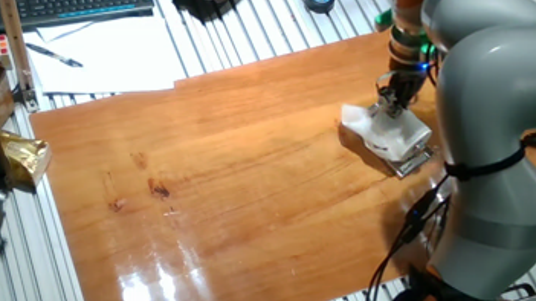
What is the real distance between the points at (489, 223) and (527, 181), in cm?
7.3
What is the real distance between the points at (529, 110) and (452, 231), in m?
0.198
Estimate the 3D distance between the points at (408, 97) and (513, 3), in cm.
51.8
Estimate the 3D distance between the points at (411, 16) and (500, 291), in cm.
54.9
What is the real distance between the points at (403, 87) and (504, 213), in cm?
56.9
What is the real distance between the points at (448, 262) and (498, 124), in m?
0.208
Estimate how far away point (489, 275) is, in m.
0.929
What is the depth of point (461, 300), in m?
0.944
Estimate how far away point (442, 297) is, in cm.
95.7
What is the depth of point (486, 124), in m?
0.867
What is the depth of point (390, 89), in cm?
140.7
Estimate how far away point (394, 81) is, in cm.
140.7
